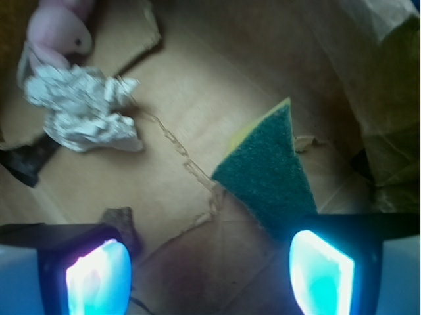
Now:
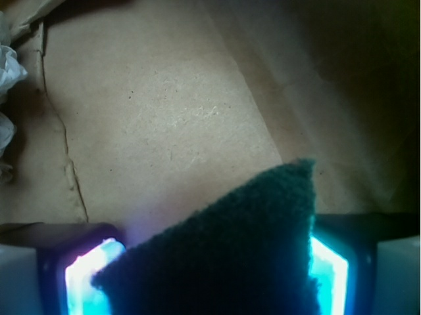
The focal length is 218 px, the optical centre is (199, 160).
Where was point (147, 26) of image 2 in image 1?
[173, 56]
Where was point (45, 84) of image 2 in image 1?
[136, 104]
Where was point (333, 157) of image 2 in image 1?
[284, 77]
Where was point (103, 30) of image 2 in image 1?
[152, 66]
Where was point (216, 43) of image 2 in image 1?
[209, 50]
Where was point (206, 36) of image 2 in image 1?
[203, 49]
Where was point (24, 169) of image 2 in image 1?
[145, 146]
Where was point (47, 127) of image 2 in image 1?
[148, 122]
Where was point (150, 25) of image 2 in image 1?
[175, 55]
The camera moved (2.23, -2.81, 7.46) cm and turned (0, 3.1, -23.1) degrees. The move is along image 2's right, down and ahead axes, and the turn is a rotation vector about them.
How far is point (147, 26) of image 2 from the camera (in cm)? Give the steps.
In image 1: (173, 56)
Lens distortion: too large to triangulate
Estimated depth ≈ 7.4 cm
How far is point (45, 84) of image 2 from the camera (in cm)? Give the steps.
In image 1: (136, 104)
Lens distortion: too large to triangulate
Estimated depth ≈ 7.3 cm
